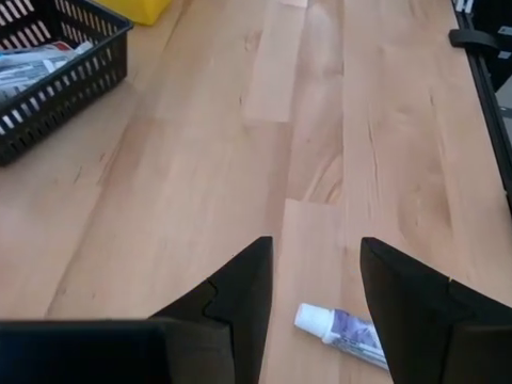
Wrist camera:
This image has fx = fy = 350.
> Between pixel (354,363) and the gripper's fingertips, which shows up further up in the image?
The gripper's fingertips
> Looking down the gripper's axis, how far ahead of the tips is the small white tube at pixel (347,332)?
69 millimetres
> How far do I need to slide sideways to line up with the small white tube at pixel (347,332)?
Right by 25 millimetres
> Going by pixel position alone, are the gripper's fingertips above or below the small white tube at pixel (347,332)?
Above
